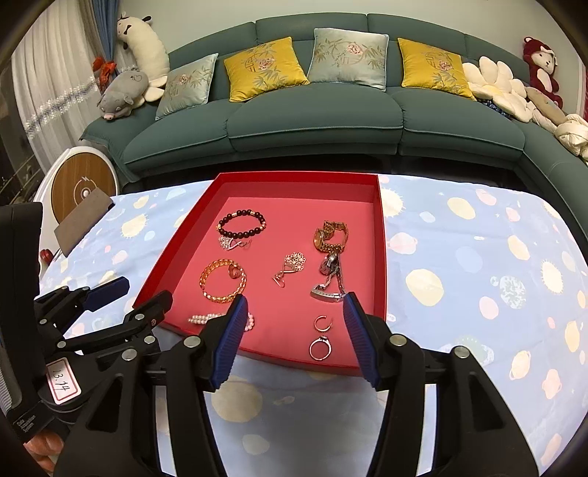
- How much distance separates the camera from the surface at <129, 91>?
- 83.8 cm
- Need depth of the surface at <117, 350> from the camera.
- 8.2 cm
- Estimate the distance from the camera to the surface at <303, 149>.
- 85.9 cm
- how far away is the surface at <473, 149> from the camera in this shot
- 66.7 cm
